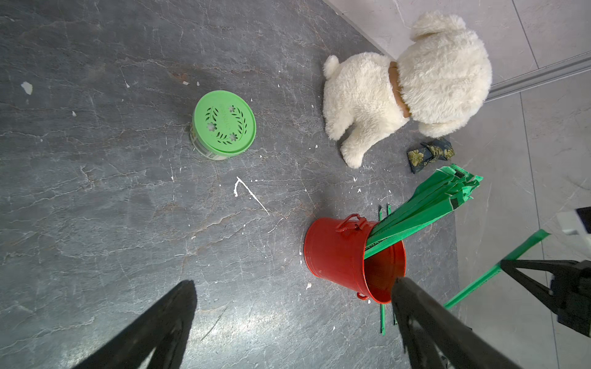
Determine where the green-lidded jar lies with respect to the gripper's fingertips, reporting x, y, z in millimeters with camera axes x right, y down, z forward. (-76, -104, 129)
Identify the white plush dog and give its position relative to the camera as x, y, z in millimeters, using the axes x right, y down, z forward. (186, -114, 268)
